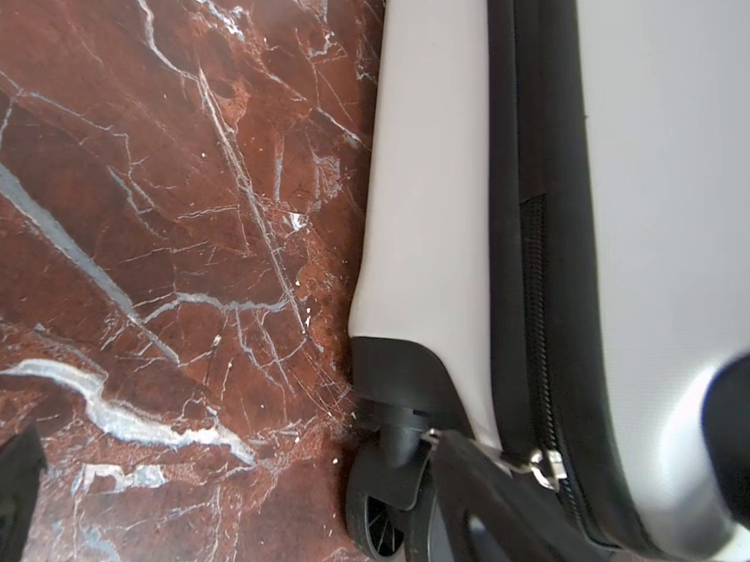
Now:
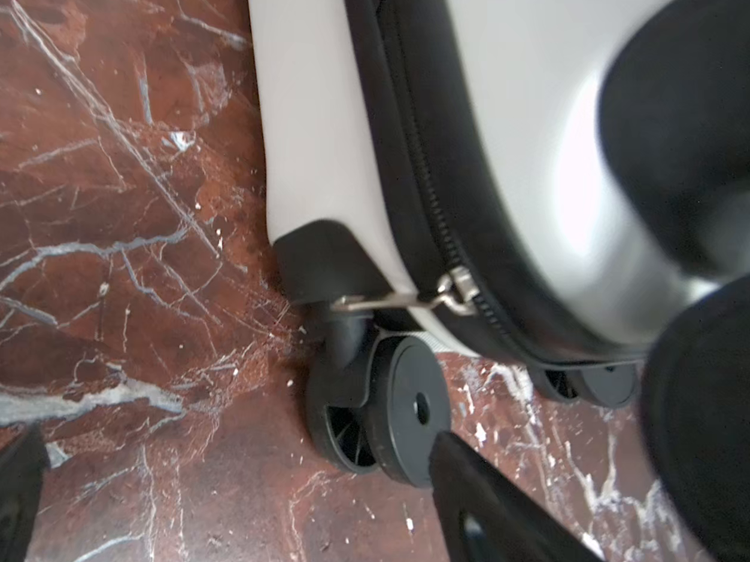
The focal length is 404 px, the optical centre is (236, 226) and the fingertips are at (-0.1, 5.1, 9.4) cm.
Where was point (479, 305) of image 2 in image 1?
[564, 486]
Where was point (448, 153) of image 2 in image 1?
[568, 361]
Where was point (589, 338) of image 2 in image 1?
[645, 542]
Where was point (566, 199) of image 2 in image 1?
[665, 446]
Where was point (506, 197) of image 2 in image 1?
[613, 418]
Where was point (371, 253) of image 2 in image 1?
[463, 397]
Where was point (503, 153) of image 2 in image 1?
[620, 387]
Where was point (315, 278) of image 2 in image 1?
[389, 384]
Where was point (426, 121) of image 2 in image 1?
[555, 326]
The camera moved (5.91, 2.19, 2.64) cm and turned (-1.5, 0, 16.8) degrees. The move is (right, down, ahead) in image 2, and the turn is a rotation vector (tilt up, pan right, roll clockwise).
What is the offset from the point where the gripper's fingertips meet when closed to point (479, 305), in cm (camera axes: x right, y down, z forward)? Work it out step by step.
Match in image 1: (564, 486)
Lens distortion: small
Without the rotation = (564, 486) rotated by (1.5, 0, -16.8) degrees = (619, 368)
Shift in x = 619 - 479 = 140 px
Pixels from centre = 619 - 236 = 383 px
Depth = (focal length * move right - pixels from centre * move ahead) / shift = (404 * 5.91 - 383 * 2.64) / 140 = (2387.64 - 1011.12) / 140 = 1376.52 / 140 = 9.8 cm
Right of the camera = (x - centre x) * depth / focal length = (479 - 236) * 9.8 / 404 = 5.9 cm
Down from the camera = (y - centre y) * depth / focal length = (305 - 226) * 9.8 / 404 = 1.9 cm
Offset = (right, down, depth) - fingertips = (5.9, 1.9, 9.8) - (-0.1, 5.1, 9.4) = (6.0, -3.2, 0.4) cm
Between the fingers? no
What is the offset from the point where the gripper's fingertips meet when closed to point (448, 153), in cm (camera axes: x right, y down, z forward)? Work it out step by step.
Match in image 1: (568, 361)
Lens distortion: small
Without the rotation = (568, 361) rotated by (1.5, 0, -16.8) degrees = (589, 249)
Shift in x = 589 - 448 = 141 px
Pixels from centre = 589 - 236 = 353 px
Depth = (focal length * move right - pixels from centre * move ahead) / shift = (404 * 5.91 - 353 * 2.64) / 141 = (2387.64 - 931.92) / 141 = 1455.72 / 141 = 10.3 cm
Right of the camera = (x - centre x) * depth / focal length = (448 - 236) * 10.3 / 404 = 5.4 cm
Down from the camera = (y - centre y) * depth / focal length = (153 - 226) * 10.3 / 404 = -1.9 cm
Offset = (right, down, depth) - fingertips = (5.4, -1.9, 10.3) - (-0.1, 5.1, 9.4) = (5.5, -7.0, 0.9) cm
Between the fingers? no
